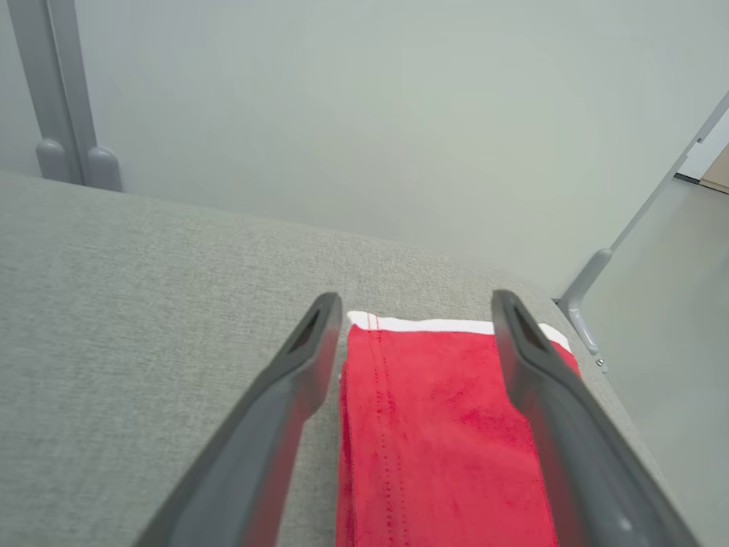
Q: Is the spot at pixel column 182, row 137 further back in the scene than the spot at pixel column 465, row 495?
(a) Yes (b) No
A: a
Q: Judging by depth only, is the spot at pixel column 414, row 349 nearer to the viewer than the spot at pixel column 435, row 120?
(a) No (b) Yes
A: b
Q: Which is nearer to us in this shot, the spot at pixel column 126, row 323 or the spot at pixel column 598, row 98?
(a) the spot at pixel column 598, row 98 (b) the spot at pixel column 126, row 323
A: b
